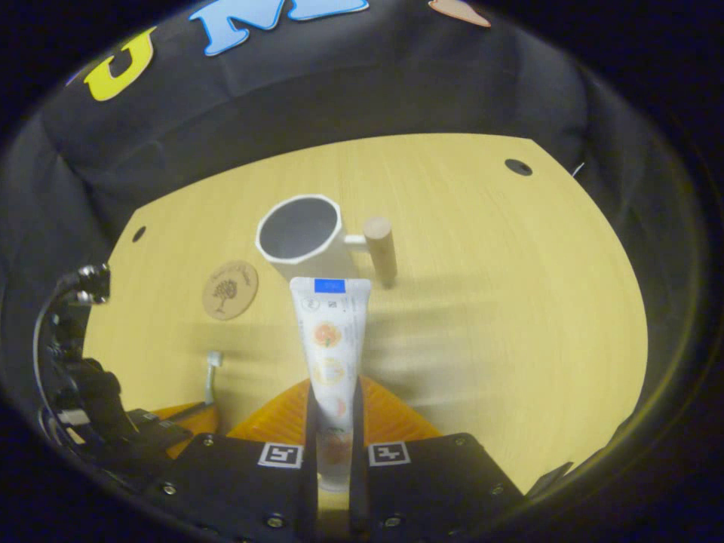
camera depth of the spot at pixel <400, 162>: 40 centimetres.
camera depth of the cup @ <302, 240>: 24 centimetres.
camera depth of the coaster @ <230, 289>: 29 centimetres.
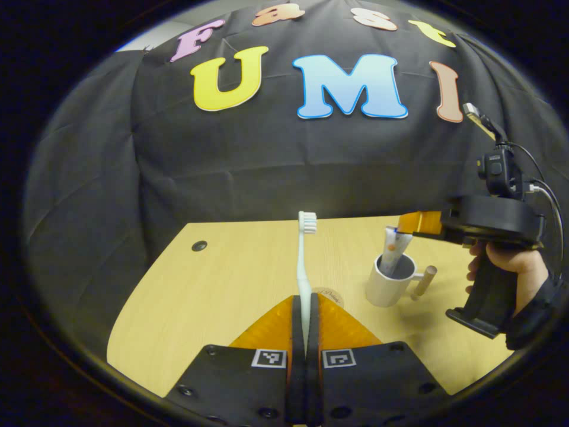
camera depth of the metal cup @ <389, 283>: 25 centimetres.
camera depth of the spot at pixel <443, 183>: 59 centimetres.
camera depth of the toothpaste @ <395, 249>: 24 centimetres.
